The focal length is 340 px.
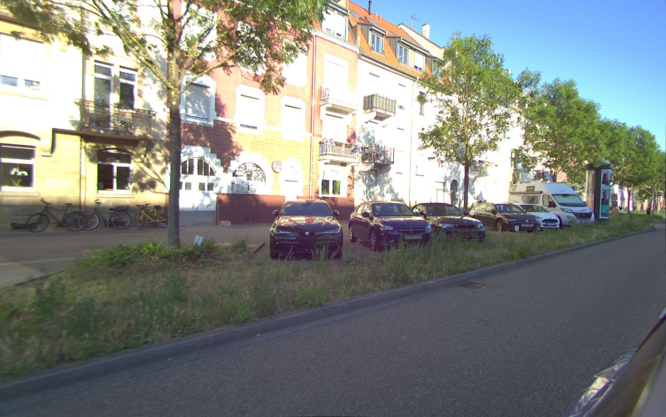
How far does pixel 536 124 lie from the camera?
77.8 feet

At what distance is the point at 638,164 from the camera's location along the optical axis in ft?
109

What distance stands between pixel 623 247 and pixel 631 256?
2.80 metres

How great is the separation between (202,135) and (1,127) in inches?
279

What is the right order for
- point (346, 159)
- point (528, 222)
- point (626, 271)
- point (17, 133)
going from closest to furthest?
point (626, 271) < point (17, 133) < point (528, 222) < point (346, 159)

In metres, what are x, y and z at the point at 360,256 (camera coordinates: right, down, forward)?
(0.72, 1.15, 7.90)

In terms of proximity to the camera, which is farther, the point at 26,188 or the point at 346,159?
the point at 346,159

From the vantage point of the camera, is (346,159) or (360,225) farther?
(346,159)

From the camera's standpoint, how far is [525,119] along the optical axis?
87.5 ft

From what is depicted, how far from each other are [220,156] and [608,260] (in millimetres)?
15750

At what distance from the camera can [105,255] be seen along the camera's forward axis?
22.0 feet

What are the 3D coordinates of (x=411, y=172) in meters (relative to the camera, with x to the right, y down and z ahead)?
(6.61, -2.44, 27.27)

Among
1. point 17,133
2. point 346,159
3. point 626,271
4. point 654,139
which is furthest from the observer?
point 654,139

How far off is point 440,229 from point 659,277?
14.9 ft

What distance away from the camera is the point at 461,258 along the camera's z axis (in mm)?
8047

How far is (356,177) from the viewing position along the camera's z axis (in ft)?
77.2

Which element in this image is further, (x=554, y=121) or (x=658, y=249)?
(x=554, y=121)

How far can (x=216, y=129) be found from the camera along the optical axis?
675 inches

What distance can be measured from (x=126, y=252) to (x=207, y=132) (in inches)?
435

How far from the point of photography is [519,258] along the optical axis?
902 centimetres

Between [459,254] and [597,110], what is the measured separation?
818 inches

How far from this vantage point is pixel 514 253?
9.15 m

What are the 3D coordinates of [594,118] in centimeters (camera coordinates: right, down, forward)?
(1675, -521, 2168)
